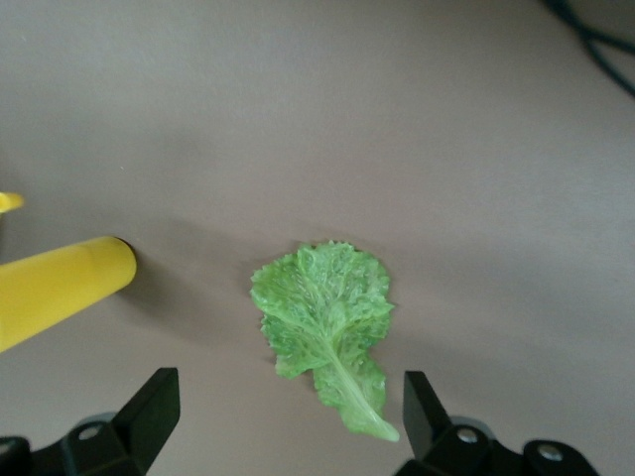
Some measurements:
The green lettuce leaf lies roughly 5.8 inches from the fingertips.
